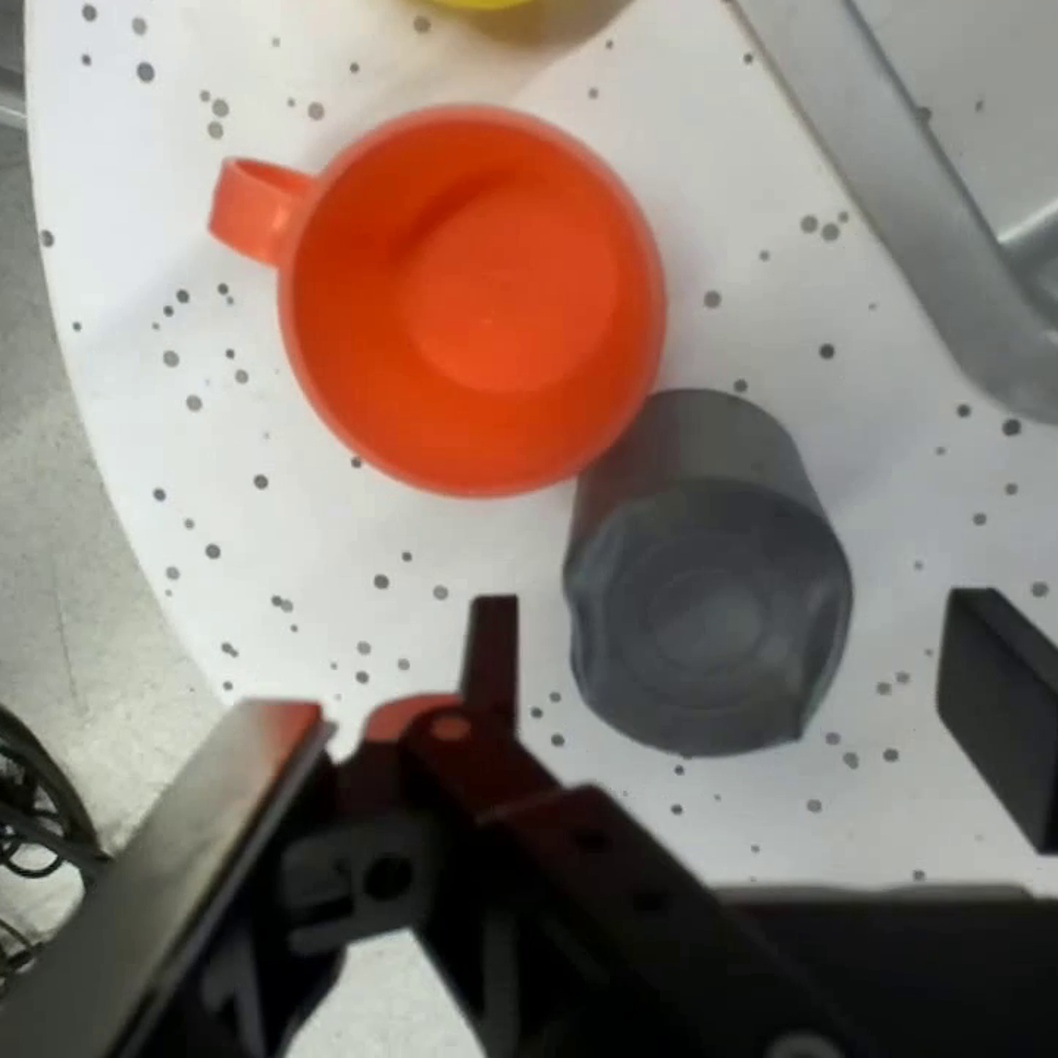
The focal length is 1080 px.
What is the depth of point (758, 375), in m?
0.20
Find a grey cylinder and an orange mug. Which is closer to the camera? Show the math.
Grey cylinder: pixel (711, 603), depth ≈ 14.9 cm
Orange mug: pixel (488, 293), depth ≈ 18.2 cm
Compare the depths: 14.9 < 18.2
Closer: grey cylinder
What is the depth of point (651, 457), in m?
0.16
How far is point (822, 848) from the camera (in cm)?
22.6
